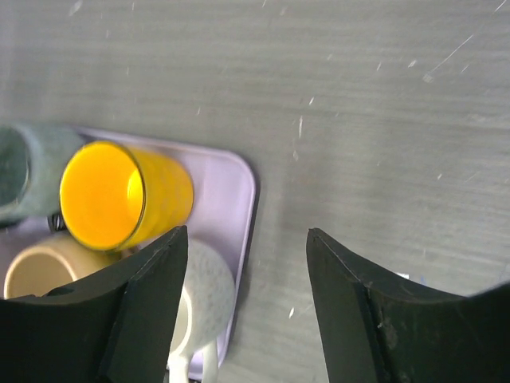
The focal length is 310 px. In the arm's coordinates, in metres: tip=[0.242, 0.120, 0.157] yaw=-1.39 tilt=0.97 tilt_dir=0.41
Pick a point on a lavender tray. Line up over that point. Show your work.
Lavender tray: pixel (224, 179)
Where the gripper would land: (297, 224)
Error right in the image ≈ -0.071 m
Error up in the image ≈ 0.042 m
Image right, in the arm's axes = (cos(yaw), sin(yaw)) = (cos(-1.39), sin(-1.39)) = (0.180, -0.984)
Image up, in the arm's axes = (-sin(yaw), cos(yaw)) = (0.984, 0.180)
Move = error right × image right + error up × image up = -0.071 × (0.180, -0.984) + 0.042 × (0.984, 0.180) = (0.029, 0.077) m
Target = tip + move = (0.242, 0.120) + (0.029, 0.077) = (0.271, 0.197) m
Length of the move = √(0.029² + 0.077²) = 0.082 m
Lined up already (within 0.02 m)? 0.082 ≥ 0.02, so no
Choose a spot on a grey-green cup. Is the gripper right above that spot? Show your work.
Grey-green cup: pixel (36, 152)
Where the gripper would land: (297, 224)
Error right in the image ≈ -0.218 m
Error up in the image ≈ 0.064 m
Image right, in the arm's axes = (cos(yaw), sin(yaw)) = (cos(-1.39), sin(-1.39)) = (0.180, -0.984)
Image up, in the arm's axes = (-sin(yaw), cos(yaw)) = (0.984, 0.180)
Move = error right × image right + error up × image up = -0.218 × (0.180, -0.984) + 0.064 × (0.984, 0.180) = (0.024, 0.226) m
Target = tip + move = (0.242, 0.120) + (0.024, 0.226) = (0.266, 0.346) m
Length of the move = √(0.024² + 0.226²) = 0.227 m
Lined up (within 0.02 m)? 0.227 ≥ 0.02, so no
